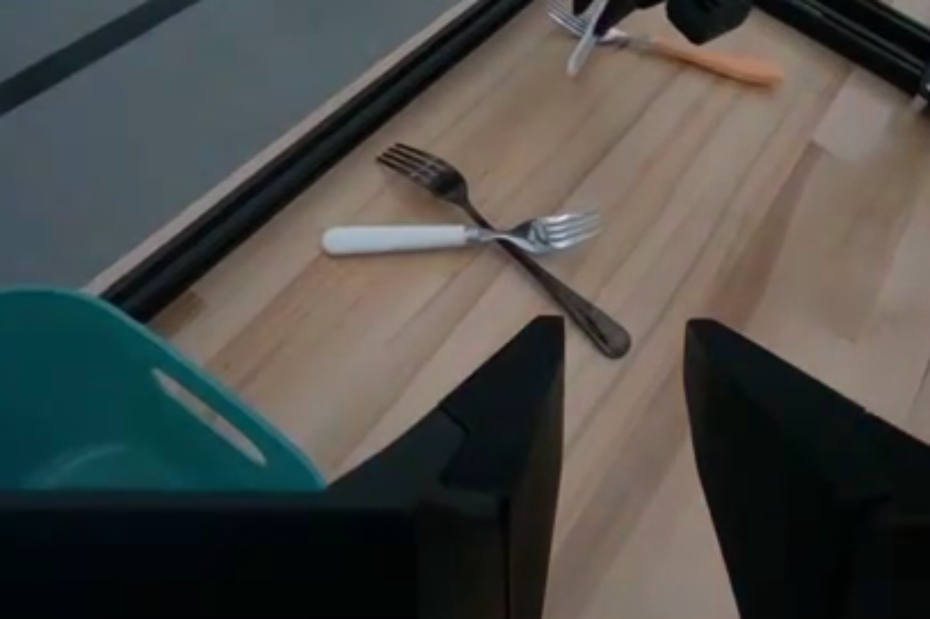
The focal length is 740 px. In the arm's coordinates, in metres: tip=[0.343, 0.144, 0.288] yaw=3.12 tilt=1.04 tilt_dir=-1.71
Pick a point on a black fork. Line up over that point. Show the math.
Black fork: at (517, 259)
Going straight down, the gripper lands: below the image
Offset right in the image ~ 0.011 m
Offset up in the image ~ 0.220 m
Image right, in the arm's axes = (cos(yaw), sin(yaw)) = (cos(3.12), sin(3.12)) = (-1.000, 0.022)
Image up, in the arm's axes = (-sin(yaw), cos(yaw)) = (-0.022, -1.000)
Move = offset right * image right + offset up * image up = 0.011 * (-1.000, 0.022) + 0.220 * (-0.022, -1.000) = (-0.016, -0.220) m
Target = tip + move = (0.343, 0.144) + (-0.016, -0.220) = (0.327, -0.076) m
Length of the move = sqrt((-0.016)**2 + (-0.220)**2) = 0.221 m
Lined up already (within 0.02 m)? 0.221 >= 0.02, so no
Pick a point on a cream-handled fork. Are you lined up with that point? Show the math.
Cream-handled fork: at (433, 240)
Going straight down, the gripper lands: below the image
Offset right in the image ~ -0.041 m
Offset up in the image ~ 0.223 m
Image right, in the arm's axes = (cos(yaw), sin(yaw)) = (cos(3.12), sin(3.12)) = (-1.000, 0.022)
Image up, in the arm's axes = (-sin(yaw), cos(yaw)) = (-0.022, -1.000)
Move = offset right * image right + offset up * image up = -0.041 * (-1.000, 0.022) + 0.223 * (-0.022, -1.000) = (0.036, -0.224) m
Target = tip + move = (0.343, 0.144) + (0.036, -0.224) = (0.379, -0.080) m
Length of the move = sqrt(0.036**2 + (-0.224)**2) = 0.227 m
Lined up (within 0.02 m)? 0.227 >= 0.02, so no
